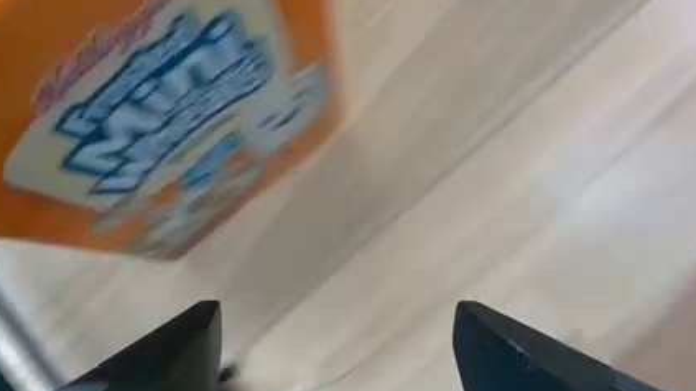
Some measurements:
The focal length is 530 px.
How far would I have to move to get from the surface at (224, 160) to the orange box at (143, 115) in a straight line?
a. 4 centimetres
b. 7 centimetres
a
In terms of distance from the camera, does the surface at (316, 168) exceed the orange box at (143, 115)?
a. No
b. Yes
b
Compute the depth of the surface at (224, 160) in camera coordinates.
a. 13 centimetres
b. 23 centimetres
a
Distance of the surface at (45, 285) from the lens?
a. 17 centimetres
b. 26 centimetres
a
What's the depth to the surface at (372, 55)?
a. 18 centimetres
b. 26 centimetres
a
How far back from the lens is the surface at (611, 120)?
a. 32 centimetres
b. 65 centimetres
a
